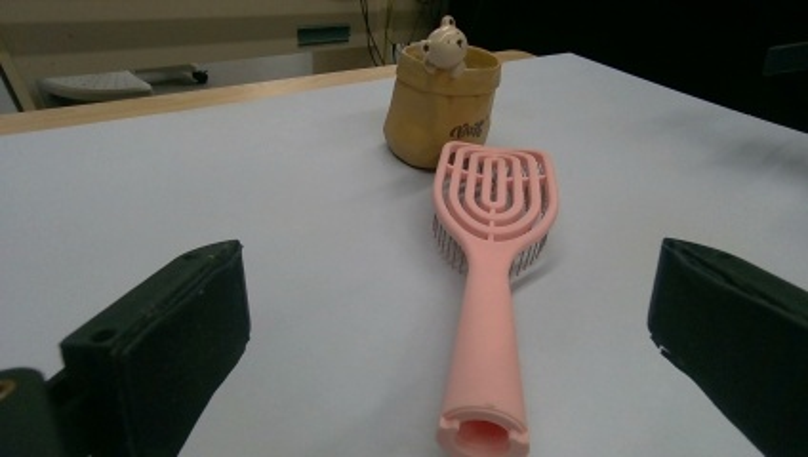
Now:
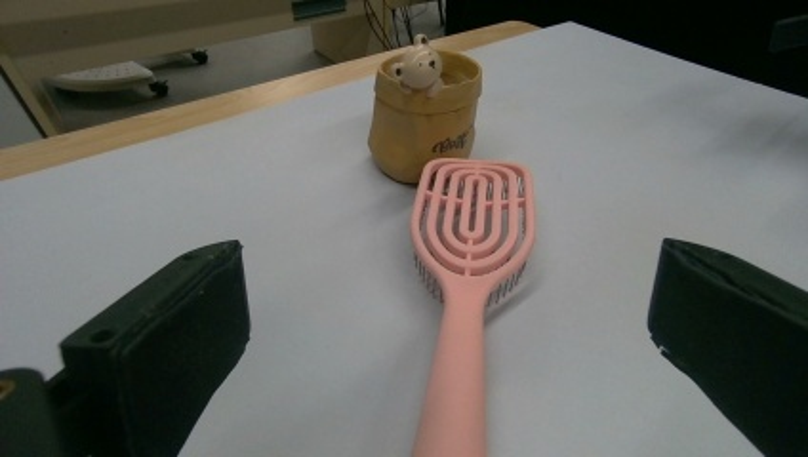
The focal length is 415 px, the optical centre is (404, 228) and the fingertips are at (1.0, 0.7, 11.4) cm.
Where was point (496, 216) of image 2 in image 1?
[517, 190]
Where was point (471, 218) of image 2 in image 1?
[492, 191]
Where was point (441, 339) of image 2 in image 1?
[467, 300]
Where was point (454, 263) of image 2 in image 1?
[478, 229]
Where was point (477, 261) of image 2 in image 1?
[500, 228]
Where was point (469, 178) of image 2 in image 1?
[488, 159]
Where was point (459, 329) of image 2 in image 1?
[486, 289]
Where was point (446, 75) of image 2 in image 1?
[467, 63]
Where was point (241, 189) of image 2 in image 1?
[251, 164]
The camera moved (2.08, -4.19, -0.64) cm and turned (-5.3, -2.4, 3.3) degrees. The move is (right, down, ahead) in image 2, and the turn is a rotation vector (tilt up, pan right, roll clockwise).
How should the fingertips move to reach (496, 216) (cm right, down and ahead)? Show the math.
Match in image 1: (517, 190)
Lens distortion: small
With the camera's turn undone = (517, 190) rotated by (5.3, 2.4, -3.3) degrees = (534, 143)
Shift in y = 143 - 216 = -73 px
Pixels from centre = 143 - 228 = -85 px
Depth = (focal length × move down - pixels from centre × move ahead) / shift = (415 × (-4.19) - (-85) × (-0.64)) / (-73) = (-1738.85 - 54.4) / (-73) = -1793.25 / (-73) = 24.6 cm
Right of the camera = (x - centre x) × depth / focal length = (496 - 404) × 24.6 / 415 = 5.5 cm
Down from the camera = (y - centre y) × depth / focal length = (216 - 228) × 24.6 / 415 = -0.7 cm
From the fingertips = (right, down, depth) - fingertips = (5.5, -0.7, 24.6) - (1.0, 0.7, 11.4) = (4.5, -1.4, 13.2) cm
Is that point where the fingertips would close? no
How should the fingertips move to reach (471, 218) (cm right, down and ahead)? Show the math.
Match in image 1: (492, 191)
Lens distortion: small
With the camera's turn undone = (492, 191) rotated by (5.3, 2.4, -3.3) degrees = (508, 146)
Shift in y = 146 - 218 = -72 px
Pixels from centre = 146 - 228 = -82 px
Depth = (focal length × move down - pixels from centre × move ahead) / shift = (415 × (-4.19) - (-82) × (-0.64)) / (-72) = (-1738.85 - 52.48) / (-72) = -1791.33 / (-72) = 24.9 cm
Right of the camera = (x - centre x) × depth / focal length = (471 - 404) × 24.9 / 415 = 4.0 cm
Down from the camera = (y - centre y) × depth / focal length = (218 - 228) × 24.9 / 415 = -0.6 cm
From the fingertips = (right, down, depth) - fingertips = (4.0, -0.6, 24.9) - (1.0, 0.7, 11.4) = (3.0, -1.3, 13.5) cm
Is that point where the fingertips would close? no
